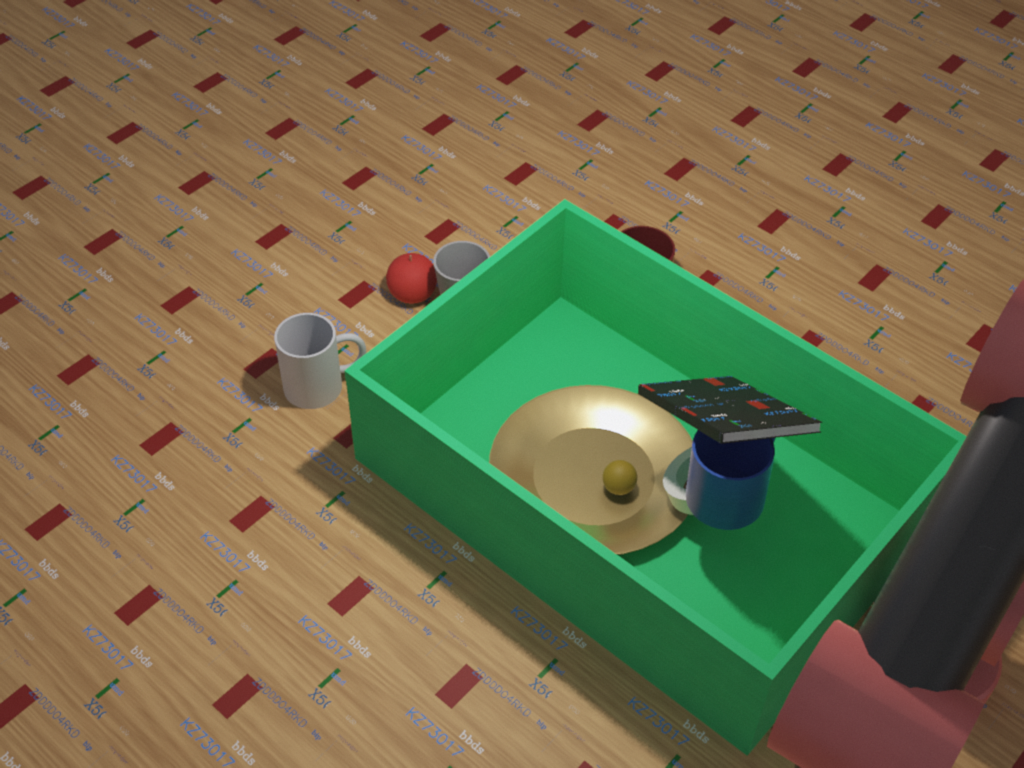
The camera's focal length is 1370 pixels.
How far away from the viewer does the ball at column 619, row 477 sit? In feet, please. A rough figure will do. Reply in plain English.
Maybe 5 ft.
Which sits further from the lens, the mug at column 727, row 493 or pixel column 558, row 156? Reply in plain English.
Farther: pixel column 558, row 156
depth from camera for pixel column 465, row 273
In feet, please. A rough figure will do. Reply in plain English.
It's 6 ft away.
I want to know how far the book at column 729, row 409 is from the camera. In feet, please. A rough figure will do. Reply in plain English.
Close to 5 ft.
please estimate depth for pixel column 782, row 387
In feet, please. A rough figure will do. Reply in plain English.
About 6 ft.
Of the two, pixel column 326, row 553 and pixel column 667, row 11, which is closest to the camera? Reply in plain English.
Pixel column 326, row 553 is closer to the camera.
